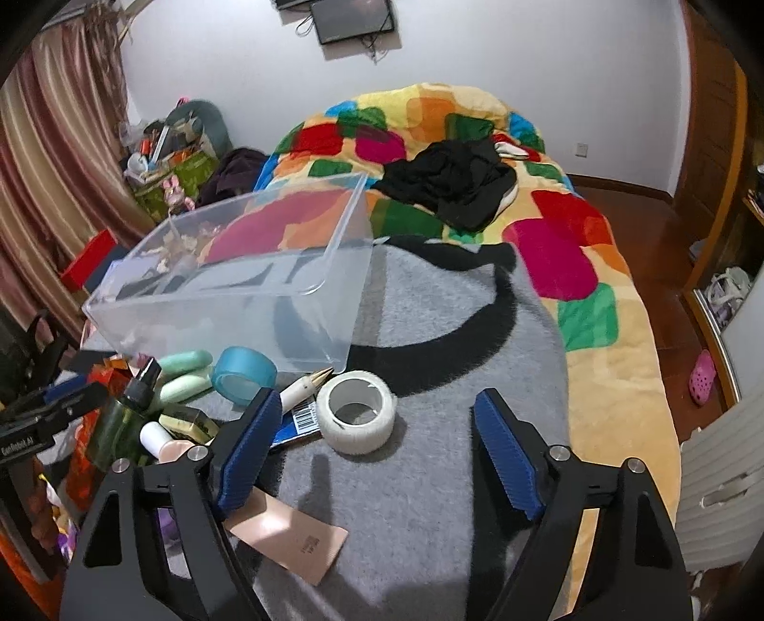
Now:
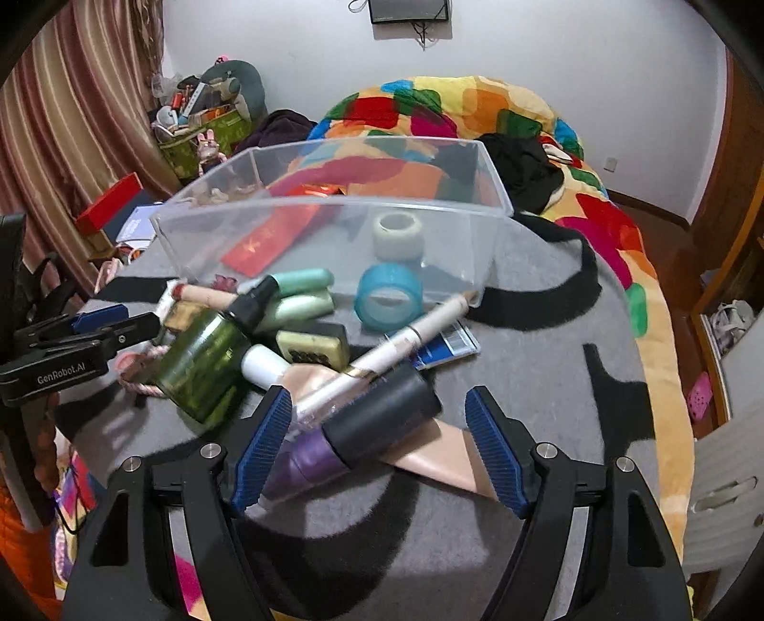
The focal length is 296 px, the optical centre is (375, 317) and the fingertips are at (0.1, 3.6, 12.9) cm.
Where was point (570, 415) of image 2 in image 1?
[433, 499]
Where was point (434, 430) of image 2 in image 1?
[262, 508]
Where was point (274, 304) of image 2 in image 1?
[161, 385]
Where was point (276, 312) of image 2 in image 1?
[160, 393]
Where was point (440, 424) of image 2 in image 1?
[270, 502]
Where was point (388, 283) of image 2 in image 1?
[229, 371]
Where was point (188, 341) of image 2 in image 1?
[102, 421]
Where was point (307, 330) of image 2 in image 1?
[176, 414]
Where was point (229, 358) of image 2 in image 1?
[130, 433]
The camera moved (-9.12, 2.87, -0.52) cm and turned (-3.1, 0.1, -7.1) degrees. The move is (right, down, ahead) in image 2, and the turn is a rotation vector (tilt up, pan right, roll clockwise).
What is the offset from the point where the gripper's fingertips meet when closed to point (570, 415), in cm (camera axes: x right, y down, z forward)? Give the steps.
Match in image 1: (433, 499)
Lens distortion: too large to triangulate
Depth by eye ≈ 13.0 cm
Right of the camera ≈ 10.7 cm
Down from the camera ≈ 5.4 cm
From the fingertips = (right, down, depth) - fingertips = (10.7, 5.4, 13.0) - (0.1, 3.6, 12.9) = (10.6, 1.8, 0.1) cm
Would the fingertips close on that exact spot? no
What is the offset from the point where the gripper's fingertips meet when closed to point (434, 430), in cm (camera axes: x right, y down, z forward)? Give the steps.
Match in image 1: (262, 508)
Lens distortion: too large to triangulate
Depth by eye ≈ 12.4 cm
Right of the camera ≈ 2.6 cm
Down from the camera ≈ 5.1 cm
From the fingertips = (right, down, depth) - fingertips = (2.6, 5.1, 12.4) - (0.1, 3.6, 12.9) = (2.5, 1.5, -0.5) cm
Would the fingertips close on that exact spot? maybe
